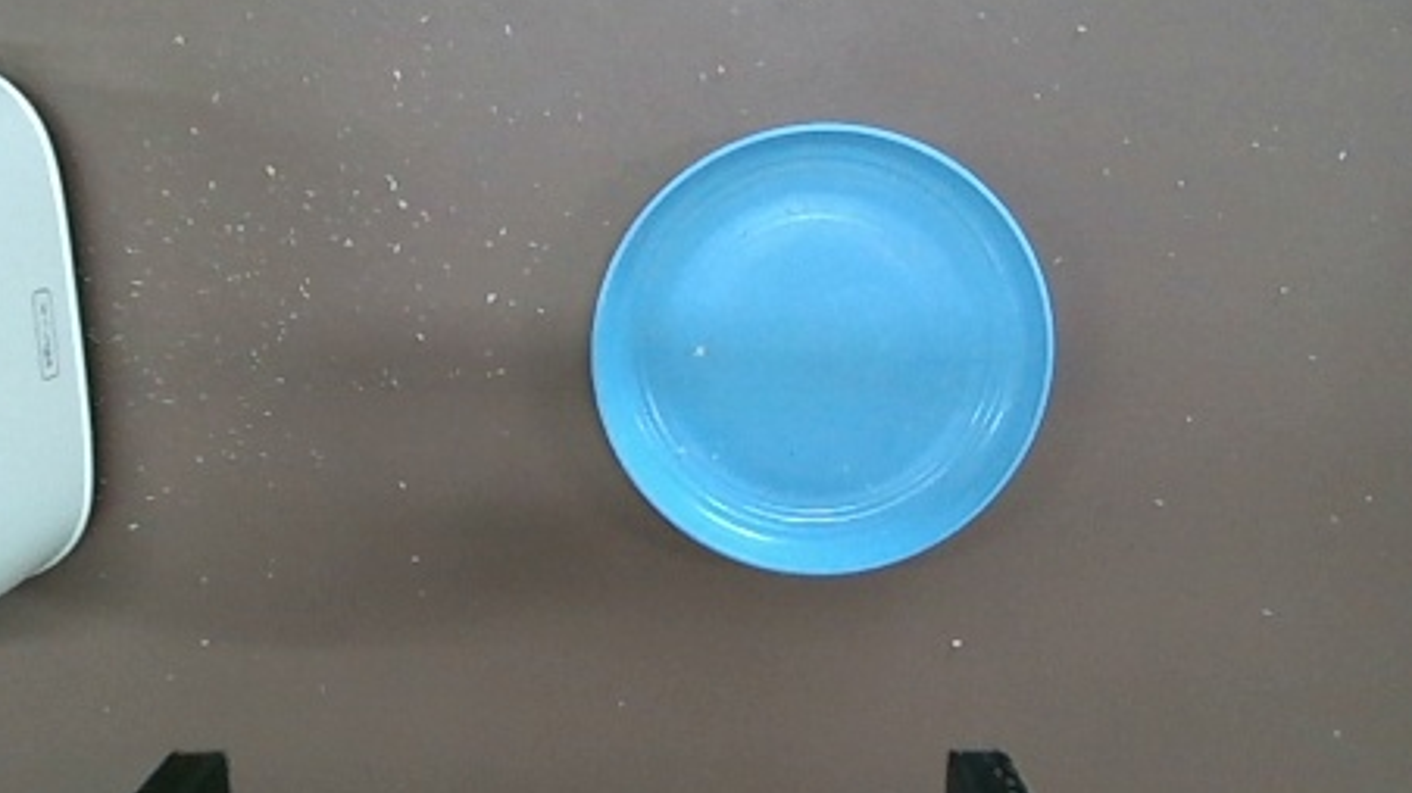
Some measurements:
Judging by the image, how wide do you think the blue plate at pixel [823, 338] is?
19.7 cm or so.

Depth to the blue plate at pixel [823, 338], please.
Looks like 53.7 cm.

